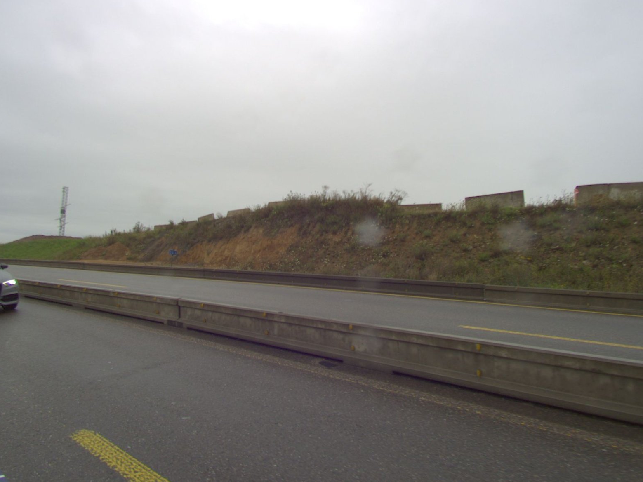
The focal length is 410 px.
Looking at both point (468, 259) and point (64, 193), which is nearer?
point (468, 259)

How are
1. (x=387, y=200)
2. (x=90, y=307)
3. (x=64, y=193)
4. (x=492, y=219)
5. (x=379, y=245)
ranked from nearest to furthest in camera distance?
1. (x=90, y=307)
2. (x=492, y=219)
3. (x=379, y=245)
4. (x=387, y=200)
5. (x=64, y=193)

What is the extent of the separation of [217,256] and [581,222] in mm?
21612

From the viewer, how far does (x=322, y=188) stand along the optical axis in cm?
2432

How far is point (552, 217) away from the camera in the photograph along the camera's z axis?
17.6m

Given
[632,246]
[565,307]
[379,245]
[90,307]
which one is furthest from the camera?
[379,245]

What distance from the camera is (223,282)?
55.6ft

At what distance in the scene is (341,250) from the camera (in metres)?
21.2

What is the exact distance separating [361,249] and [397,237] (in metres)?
1.85

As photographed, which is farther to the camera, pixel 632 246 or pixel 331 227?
pixel 331 227

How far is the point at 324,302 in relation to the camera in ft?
35.8

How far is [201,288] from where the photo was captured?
47.4 feet

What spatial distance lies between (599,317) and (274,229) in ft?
62.4

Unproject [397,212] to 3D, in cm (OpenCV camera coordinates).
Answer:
(396, -148, 2205)

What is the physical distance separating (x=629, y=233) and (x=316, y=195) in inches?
644

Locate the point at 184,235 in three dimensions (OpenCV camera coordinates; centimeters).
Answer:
(-1236, -45, 3637)

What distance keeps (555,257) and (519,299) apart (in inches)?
250

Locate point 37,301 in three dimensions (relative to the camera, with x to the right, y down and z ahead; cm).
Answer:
(-808, 167, 1112)

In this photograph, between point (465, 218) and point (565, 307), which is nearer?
point (565, 307)

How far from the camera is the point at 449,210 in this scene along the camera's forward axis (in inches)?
818

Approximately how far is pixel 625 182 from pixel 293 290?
18.9 metres

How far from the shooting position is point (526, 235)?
17.6m

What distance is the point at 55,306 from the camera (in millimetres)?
10121
